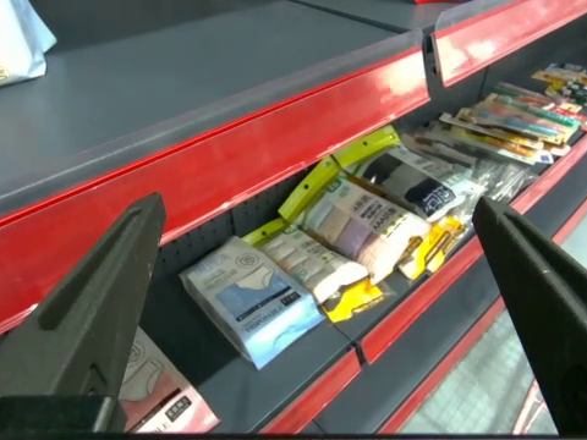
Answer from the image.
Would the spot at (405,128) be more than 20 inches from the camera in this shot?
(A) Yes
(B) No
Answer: (A) Yes
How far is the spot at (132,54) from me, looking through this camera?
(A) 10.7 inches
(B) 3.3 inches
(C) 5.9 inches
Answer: (A) 10.7 inches
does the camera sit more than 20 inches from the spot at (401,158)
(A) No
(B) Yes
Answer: (B) Yes
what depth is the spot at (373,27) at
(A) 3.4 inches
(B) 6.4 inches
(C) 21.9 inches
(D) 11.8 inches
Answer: (D) 11.8 inches
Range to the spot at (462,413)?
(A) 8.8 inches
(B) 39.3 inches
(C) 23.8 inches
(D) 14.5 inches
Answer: (B) 39.3 inches
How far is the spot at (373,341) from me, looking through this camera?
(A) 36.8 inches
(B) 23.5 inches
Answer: (B) 23.5 inches
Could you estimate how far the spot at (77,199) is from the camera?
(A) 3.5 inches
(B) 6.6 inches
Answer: (B) 6.6 inches
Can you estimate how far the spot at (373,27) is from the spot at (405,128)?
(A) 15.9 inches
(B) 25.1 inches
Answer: (B) 25.1 inches
